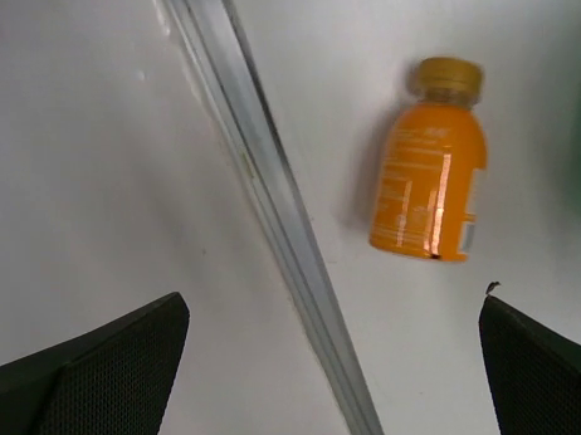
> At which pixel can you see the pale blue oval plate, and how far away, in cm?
I can't see the pale blue oval plate here.
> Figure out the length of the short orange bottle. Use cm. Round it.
I'd say 11 cm.
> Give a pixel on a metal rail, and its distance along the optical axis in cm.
(264, 191), 33 cm
